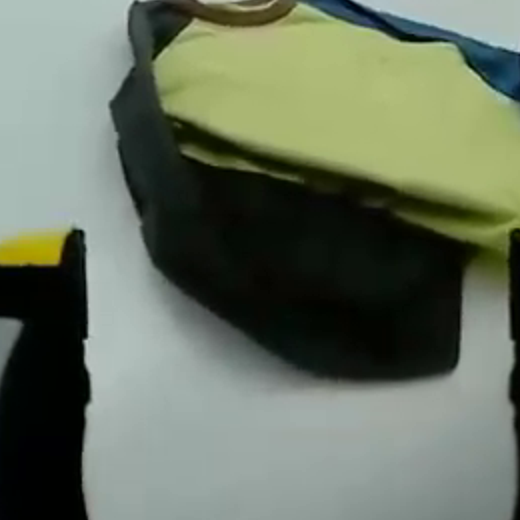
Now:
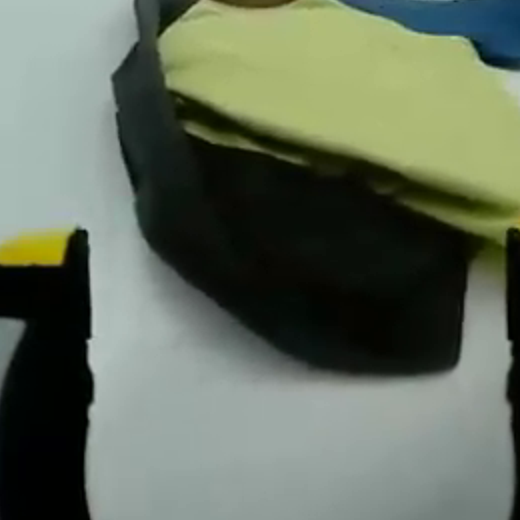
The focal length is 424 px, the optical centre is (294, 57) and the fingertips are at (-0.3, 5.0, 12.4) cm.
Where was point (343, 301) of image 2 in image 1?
[340, 312]
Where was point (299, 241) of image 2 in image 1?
[297, 256]
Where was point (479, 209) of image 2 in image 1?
[471, 217]
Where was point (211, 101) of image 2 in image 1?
[207, 123]
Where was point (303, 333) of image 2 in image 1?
[304, 343]
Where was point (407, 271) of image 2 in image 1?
[402, 280]
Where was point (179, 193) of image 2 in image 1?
[182, 215]
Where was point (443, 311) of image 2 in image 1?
[440, 317]
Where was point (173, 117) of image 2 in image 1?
[171, 141]
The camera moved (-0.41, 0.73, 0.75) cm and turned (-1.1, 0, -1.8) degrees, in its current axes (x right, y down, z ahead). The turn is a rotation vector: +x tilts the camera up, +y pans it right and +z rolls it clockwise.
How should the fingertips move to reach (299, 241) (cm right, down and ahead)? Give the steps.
Same point in image 1: (297, 256)
Lens distortion: too large to triangulate
Depth by eye: about 18.1 cm
Right of the camera: about 0.2 cm
Down from the camera: about 8.4 cm
Offset = (right, down, depth) - fingertips = (0.2, 8.4, 18.1) - (-0.3, 5.0, 12.4) = (0.5, 3.4, 5.7) cm
Would the fingertips close on that exact spot? no
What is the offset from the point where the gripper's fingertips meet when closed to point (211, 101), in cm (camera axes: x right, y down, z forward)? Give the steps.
Same point in image 1: (207, 123)
Lens distortion: small
Corrected for the turn = (207, 123) rotated by (1.1, 0, 1.8) degrees = (205, 112)
Parallax in y = 112 - 101 = 11 px
Pixels from centre = 112 - 57 = 55 px
Depth = (focal length * move down - pixels from centre * move ahead) / parallax = (424 * 0.73 - 55 * 0.75) / 11 = (309.52 - 41.25) / 11 = 268.27 / 11 = 24.4 cm
Right of the camera = (x - centre x) * depth / focal length = (211 - 294) * 24.4 / 424 = -4.8 cm
Down from the camera = (y - centre y) * depth / focal length = (101 - 57) * 24.4 / 424 = 2.5 cm
Offset = (right, down, depth) - fingertips = (-4.8, 2.5, 24.4) - (-0.3, 5.0, 12.4) = (-4.5, -2.5, 12.0) cm
Would the fingertips close on that exact spot? no
